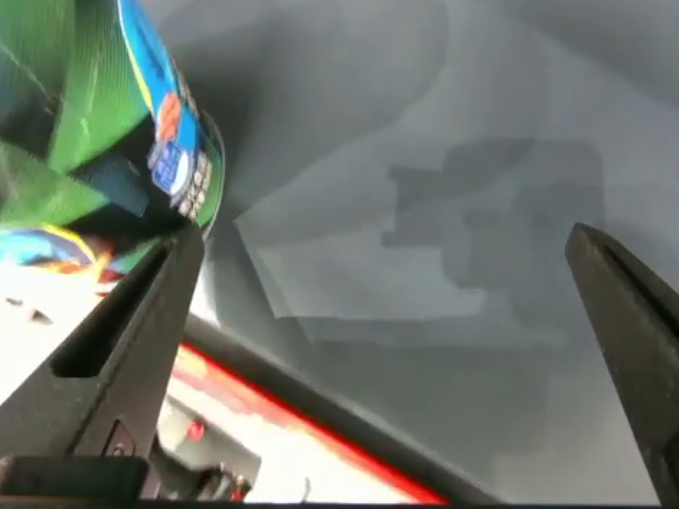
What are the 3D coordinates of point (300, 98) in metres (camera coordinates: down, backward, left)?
(-0.050, -0.155, 0.012)

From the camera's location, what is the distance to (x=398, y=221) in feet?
0.489

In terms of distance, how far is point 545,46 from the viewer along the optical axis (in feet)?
0.530

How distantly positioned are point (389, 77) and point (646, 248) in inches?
3.92

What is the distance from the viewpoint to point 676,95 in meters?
0.160

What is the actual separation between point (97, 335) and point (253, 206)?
0.225ft

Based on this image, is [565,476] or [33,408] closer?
[33,408]

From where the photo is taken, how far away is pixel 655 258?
0.151 m

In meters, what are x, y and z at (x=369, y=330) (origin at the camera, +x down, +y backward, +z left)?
(0.023, -0.143, -0.009)

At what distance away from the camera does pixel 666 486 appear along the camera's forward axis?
85 millimetres

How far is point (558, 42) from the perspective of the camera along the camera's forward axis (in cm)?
16.2

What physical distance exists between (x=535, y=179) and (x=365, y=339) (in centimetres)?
7.5

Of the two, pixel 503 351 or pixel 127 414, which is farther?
pixel 503 351

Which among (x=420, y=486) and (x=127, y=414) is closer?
(x=127, y=414)

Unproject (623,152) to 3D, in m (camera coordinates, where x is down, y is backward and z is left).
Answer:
(-0.034, -0.156, -0.094)

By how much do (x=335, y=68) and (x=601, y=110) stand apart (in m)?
0.090

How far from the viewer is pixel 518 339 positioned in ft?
0.474

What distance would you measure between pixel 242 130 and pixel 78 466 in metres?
0.111

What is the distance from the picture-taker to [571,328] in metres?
0.146

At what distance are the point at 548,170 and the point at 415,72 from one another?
54 millimetres

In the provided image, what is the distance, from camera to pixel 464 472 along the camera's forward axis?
137 mm
